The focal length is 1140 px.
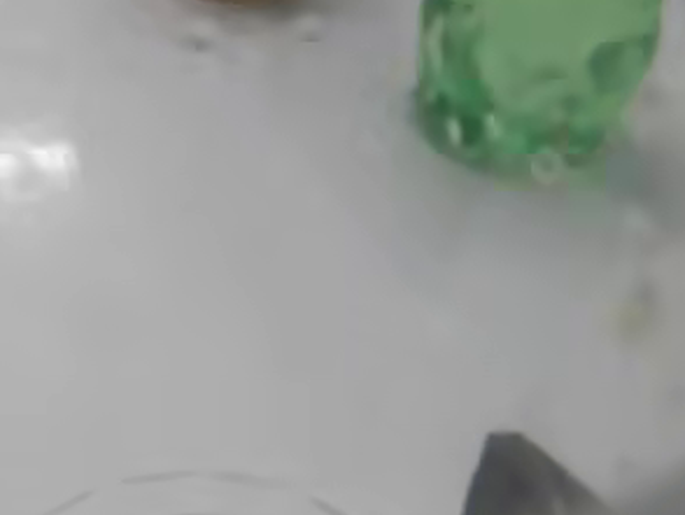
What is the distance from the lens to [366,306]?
0.252 metres

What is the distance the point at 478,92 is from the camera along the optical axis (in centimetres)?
29.9

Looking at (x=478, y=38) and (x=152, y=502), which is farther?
(x=478, y=38)

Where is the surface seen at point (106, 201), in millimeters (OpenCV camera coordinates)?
(-56, -13, 269)

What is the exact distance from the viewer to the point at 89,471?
0.210m

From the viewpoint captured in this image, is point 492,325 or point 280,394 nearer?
point 280,394

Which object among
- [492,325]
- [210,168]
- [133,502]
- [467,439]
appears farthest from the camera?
[210,168]

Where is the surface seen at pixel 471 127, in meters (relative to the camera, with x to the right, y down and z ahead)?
(0.033, -0.034, 0.304)

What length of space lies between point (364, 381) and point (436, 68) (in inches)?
4.14

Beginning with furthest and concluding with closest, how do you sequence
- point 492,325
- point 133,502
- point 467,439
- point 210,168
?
point 210,168 → point 492,325 → point 467,439 → point 133,502

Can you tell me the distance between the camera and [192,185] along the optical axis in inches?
10.92

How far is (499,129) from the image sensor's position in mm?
300

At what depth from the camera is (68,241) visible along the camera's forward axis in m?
0.256

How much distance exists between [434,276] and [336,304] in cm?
2.6

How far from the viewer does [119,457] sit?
0.698ft

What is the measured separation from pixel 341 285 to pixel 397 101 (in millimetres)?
85

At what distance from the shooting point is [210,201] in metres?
0.273

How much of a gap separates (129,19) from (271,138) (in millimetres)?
71

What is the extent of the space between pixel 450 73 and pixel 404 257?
0.060 metres

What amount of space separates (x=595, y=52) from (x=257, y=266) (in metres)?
0.100

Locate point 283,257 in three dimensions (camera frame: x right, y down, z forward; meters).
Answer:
(-0.013, 0.000, 0.260)

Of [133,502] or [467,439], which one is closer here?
[133,502]

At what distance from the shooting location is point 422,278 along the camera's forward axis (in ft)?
0.861
